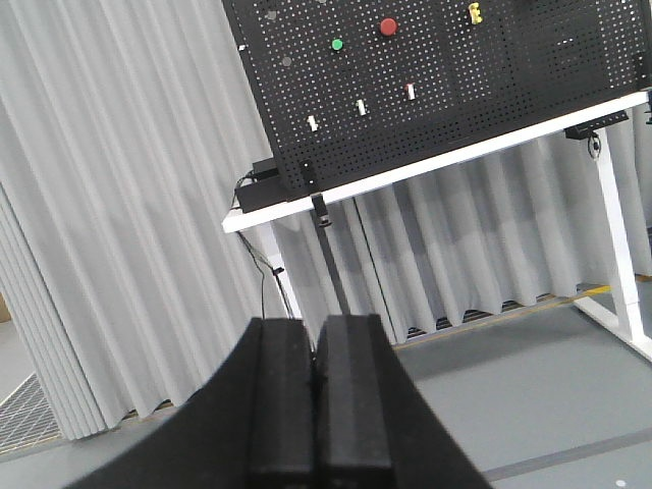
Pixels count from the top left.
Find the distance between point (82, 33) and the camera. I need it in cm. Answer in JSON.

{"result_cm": 189}

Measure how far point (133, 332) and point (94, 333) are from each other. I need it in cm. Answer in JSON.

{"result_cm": 16}

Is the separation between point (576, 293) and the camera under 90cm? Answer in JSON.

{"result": false}

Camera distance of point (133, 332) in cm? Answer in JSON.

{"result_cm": 216}

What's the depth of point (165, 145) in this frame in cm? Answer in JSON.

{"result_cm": 198}

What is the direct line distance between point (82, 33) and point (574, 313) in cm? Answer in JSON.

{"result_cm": 217}

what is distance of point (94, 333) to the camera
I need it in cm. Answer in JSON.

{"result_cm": 214}

